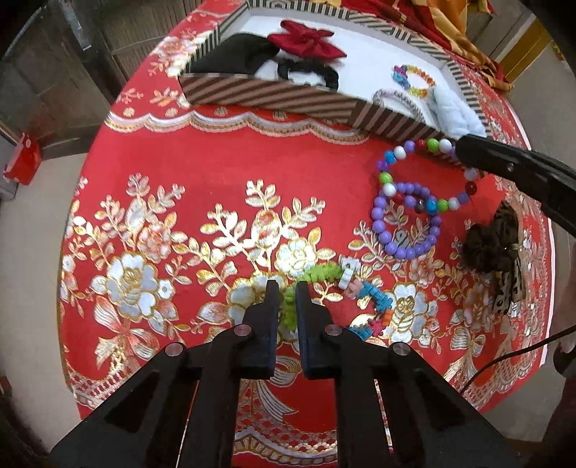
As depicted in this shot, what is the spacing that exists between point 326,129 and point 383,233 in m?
0.098

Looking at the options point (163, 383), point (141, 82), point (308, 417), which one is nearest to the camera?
point (163, 383)

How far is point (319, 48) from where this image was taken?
0.171m

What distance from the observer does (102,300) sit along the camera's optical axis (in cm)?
12.7

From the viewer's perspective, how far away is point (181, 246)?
0.468 feet

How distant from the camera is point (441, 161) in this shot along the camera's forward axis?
0.177 metres

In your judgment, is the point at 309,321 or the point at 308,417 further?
the point at 308,417

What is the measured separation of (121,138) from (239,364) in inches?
8.23

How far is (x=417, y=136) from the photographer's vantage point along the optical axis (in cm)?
15.6

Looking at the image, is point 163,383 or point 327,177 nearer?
point 163,383

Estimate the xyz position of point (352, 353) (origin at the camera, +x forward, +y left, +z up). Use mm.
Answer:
(66, -23, -41)

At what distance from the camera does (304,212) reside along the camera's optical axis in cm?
15.4

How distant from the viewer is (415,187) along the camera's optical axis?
0.517 ft

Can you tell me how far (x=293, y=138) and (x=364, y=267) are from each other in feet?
0.372

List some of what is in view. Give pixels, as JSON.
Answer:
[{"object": "purple bead bracelet", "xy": [405, 227]}, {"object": "brown leopard-print bow", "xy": [493, 248]}]

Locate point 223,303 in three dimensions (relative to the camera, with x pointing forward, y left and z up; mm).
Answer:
(138, 41, -45)

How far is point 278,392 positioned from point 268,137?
0.192 meters

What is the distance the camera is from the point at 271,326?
0.085 m
